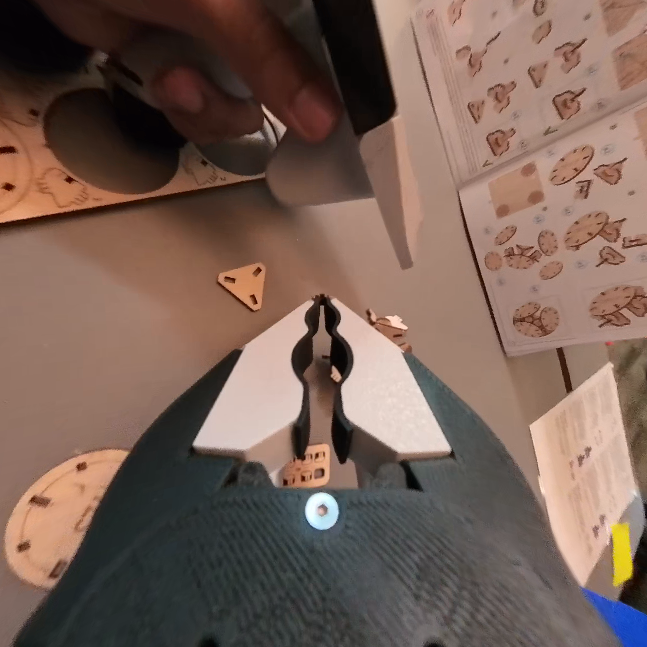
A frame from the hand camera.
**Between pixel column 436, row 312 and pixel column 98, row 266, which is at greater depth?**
pixel column 436, row 312

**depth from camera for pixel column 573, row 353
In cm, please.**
38.4 centimetres

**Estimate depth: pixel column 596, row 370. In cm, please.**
41.9 centimetres

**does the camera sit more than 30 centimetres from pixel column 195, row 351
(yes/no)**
no

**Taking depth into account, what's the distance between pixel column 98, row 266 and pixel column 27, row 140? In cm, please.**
5.9 centimetres

